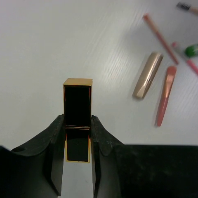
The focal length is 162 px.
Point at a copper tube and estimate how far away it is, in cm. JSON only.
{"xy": [147, 75], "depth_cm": 27.0}
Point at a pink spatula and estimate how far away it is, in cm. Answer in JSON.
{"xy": [163, 100], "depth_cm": 27.2}
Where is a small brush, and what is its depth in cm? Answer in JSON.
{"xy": [196, 10], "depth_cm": 27.5}
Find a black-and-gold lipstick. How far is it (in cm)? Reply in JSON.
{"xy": [77, 105], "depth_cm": 13.0}
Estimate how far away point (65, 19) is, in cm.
29.9
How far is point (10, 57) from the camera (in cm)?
31.0
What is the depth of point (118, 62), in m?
0.29
